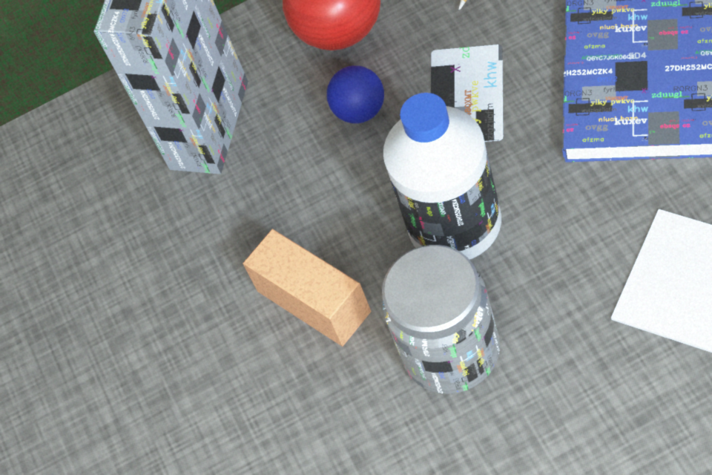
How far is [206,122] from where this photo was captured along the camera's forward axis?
1179mm

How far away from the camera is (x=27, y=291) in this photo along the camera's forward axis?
3.935 feet

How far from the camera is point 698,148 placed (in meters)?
1.139

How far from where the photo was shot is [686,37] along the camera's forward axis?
117.6 centimetres

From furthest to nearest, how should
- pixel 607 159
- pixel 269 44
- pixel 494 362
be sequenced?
pixel 269 44, pixel 607 159, pixel 494 362

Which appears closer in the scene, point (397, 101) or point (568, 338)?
point (568, 338)

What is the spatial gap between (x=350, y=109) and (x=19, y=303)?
0.926 ft

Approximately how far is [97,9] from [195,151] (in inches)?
22.15

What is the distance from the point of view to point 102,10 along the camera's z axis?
108.7 centimetres

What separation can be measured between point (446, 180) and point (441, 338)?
0.106 m

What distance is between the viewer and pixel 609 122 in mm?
1152

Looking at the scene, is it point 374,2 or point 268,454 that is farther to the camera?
point 374,2

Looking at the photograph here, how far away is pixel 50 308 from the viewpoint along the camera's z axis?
3.898 feet

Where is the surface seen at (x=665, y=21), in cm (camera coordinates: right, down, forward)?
(22.6, -15.8, 118.6)

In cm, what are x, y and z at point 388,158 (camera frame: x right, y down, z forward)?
(2.1, -5.2, 107.4)

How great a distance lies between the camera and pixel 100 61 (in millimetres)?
1768

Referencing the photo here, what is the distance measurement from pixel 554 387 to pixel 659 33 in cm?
28.2

